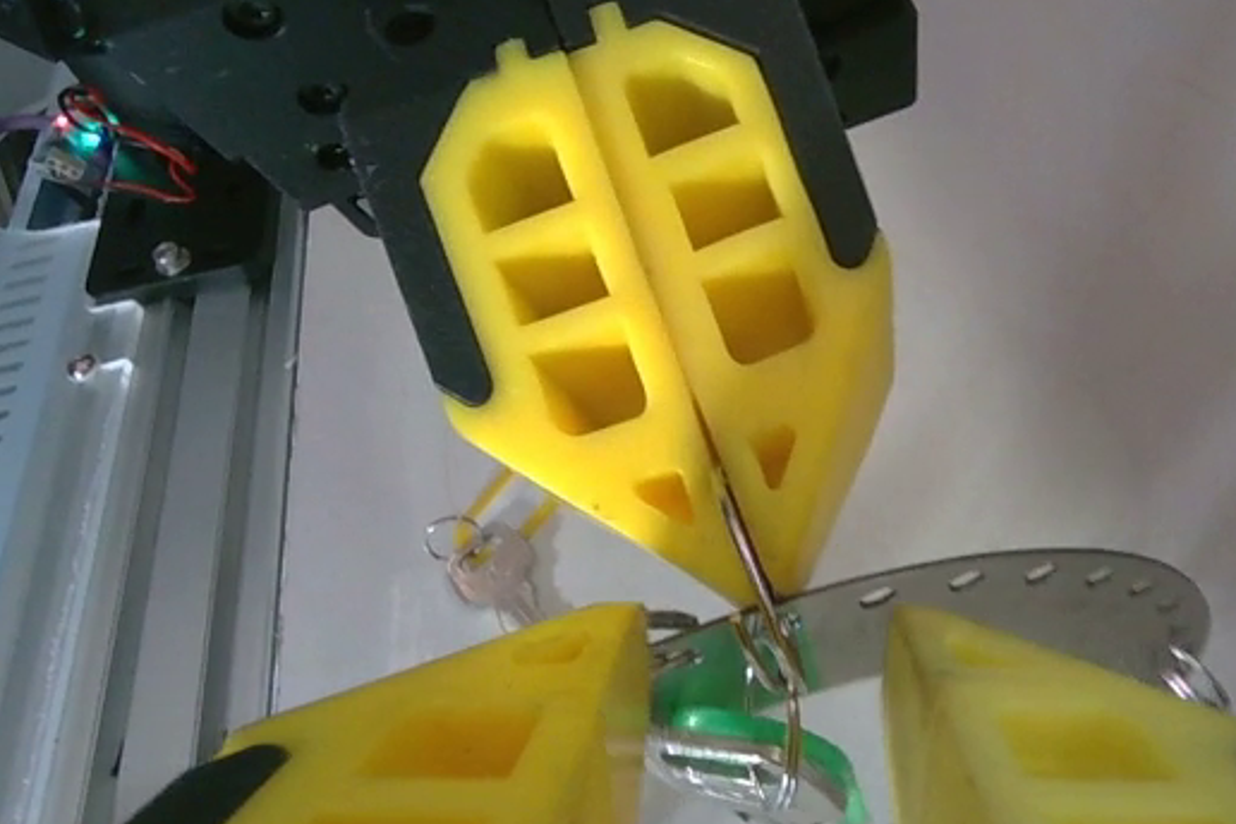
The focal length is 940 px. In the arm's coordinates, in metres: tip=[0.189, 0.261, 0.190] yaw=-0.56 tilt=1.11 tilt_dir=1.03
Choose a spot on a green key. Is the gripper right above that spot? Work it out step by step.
Green key: pixel (726, 726)
Going straight down, the gripper lands at: (772, 679)
Error right in the image ~ -0.005 m
Error up in the image ~ -0.004 m
Image right, in the arm's axes = (cos(yaw), sin(yaw)) = (cos(-0.56), sin(-0.56)) = (0.847, -0.531)
Image up, in the arm's axes = (-sin(yaw), cos(yaw)) = (0.531, 0.847)
Move = error right * image right + error up * image up = -0.005 * (0.847, -0.531) + (-0.004) * (0.531, 0.847) = (-0.006, -0.001) m
Target = tip + move = (0.189, 0.261) + (-0.006, -0.001) = (0.183, 0.260) m
Distance to move = sqrt((-0.006)**2 + (-0.001)**2) = 0.006 m
Lined up (within 0.02 m)? 0.006 < 0.02, so yes
